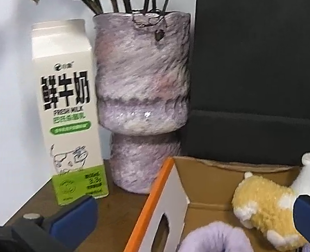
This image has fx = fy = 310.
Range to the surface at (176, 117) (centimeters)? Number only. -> 37.8
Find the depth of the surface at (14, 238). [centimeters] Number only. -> 8.7
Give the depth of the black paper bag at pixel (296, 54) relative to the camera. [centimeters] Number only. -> 30.8
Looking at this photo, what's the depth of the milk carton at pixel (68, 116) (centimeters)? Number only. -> 36.4
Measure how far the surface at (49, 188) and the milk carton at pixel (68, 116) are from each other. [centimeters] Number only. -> 14.0
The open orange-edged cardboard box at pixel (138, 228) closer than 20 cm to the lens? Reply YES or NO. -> NO
